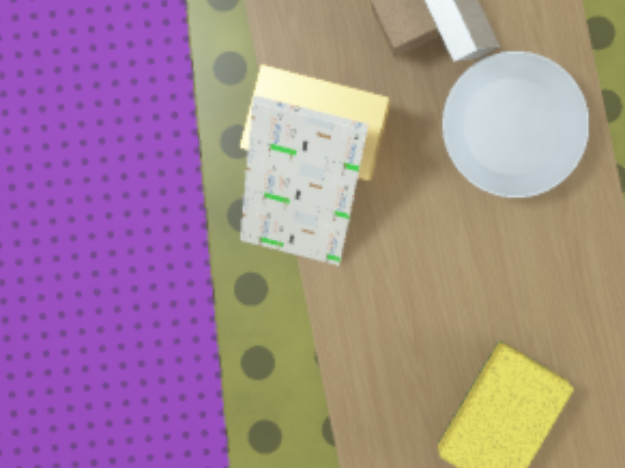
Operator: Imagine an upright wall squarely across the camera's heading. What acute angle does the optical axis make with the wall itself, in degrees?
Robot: About 5°
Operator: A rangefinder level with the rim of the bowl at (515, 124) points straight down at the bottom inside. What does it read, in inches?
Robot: About 1.0 inches
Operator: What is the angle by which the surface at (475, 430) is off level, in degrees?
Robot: About 0°
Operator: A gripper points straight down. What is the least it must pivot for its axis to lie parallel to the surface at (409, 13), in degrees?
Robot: About 90°
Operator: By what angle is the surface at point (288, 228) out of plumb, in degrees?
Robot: About 41°
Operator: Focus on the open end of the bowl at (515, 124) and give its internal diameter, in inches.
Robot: About 4.3 inches
